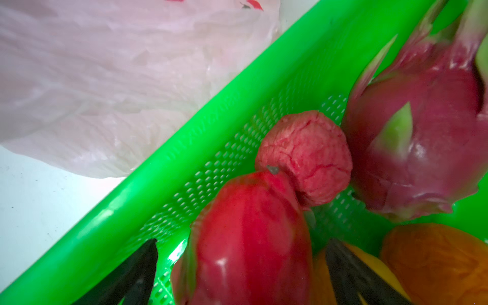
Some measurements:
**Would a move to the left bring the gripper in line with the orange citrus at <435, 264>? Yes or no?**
No.

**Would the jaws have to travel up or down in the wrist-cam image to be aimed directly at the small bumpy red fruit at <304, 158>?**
up

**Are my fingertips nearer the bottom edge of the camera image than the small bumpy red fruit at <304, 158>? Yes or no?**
Yes.

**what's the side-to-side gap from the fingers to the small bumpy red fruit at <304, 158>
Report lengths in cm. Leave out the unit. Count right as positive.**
3.9

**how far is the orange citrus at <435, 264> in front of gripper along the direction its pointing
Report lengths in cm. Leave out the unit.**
1.5

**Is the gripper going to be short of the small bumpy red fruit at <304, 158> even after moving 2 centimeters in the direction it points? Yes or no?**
Yes.

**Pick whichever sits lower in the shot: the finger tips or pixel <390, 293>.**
Pixel <390, 293>.

